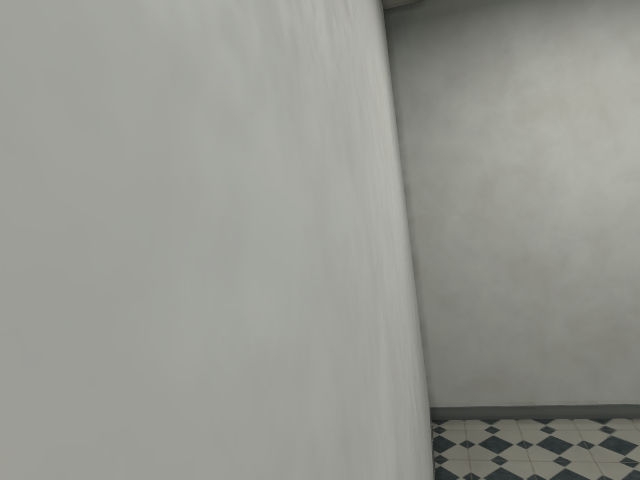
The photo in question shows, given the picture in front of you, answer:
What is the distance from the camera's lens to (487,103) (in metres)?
2.467

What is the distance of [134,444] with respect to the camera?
0.385ft

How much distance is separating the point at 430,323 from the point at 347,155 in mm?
2374

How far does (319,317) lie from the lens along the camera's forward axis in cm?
32.5

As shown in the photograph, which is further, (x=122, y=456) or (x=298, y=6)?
(x=298, y=6)

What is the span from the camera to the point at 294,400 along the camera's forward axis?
0.818 ft

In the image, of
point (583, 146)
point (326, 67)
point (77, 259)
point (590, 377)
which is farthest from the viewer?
point (590, 377)

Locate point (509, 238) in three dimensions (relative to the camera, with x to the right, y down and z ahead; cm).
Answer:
(113.7, -0.9, 255.2)

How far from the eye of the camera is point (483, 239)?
2.585 m

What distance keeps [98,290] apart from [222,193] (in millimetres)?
85

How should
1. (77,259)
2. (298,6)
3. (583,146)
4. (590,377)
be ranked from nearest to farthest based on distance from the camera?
(77,259)
(298,6)
(583,146)
(590,377)

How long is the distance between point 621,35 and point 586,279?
1344mm

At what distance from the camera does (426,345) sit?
2761mm

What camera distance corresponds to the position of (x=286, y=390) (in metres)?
0.238

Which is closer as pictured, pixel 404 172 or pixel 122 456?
pixel 122 456

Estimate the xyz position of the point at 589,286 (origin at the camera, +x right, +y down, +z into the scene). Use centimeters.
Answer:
(158.1, 27.3, 249.5)

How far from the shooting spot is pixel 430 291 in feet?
8.866

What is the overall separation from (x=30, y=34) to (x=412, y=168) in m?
2.622

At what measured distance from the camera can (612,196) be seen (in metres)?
2.399

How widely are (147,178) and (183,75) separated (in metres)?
0.053

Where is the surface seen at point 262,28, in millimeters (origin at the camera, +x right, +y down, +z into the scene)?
(-36, -133, 267)

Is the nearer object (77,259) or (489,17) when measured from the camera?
(77,259)

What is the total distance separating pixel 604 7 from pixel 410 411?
2413mm
